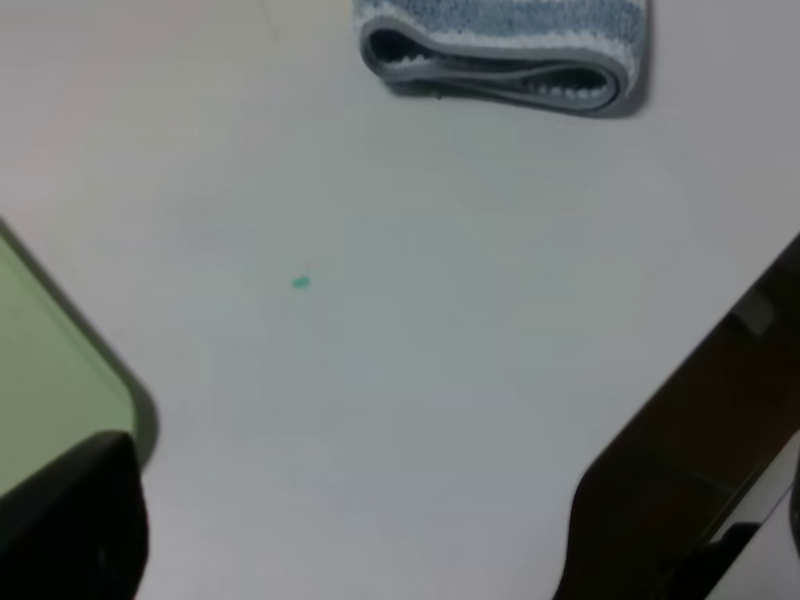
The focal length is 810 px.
Which way should I jog the tool to line it up with the grey hem at pixel column 497, row 83, left or right?
(A) left
(B) right
(B)
If the gripper moves 30 in in the direction it points, is it still short of the grey hem at pixel column 497, row 83, or not?
(A) Yes
(B) No
(B)
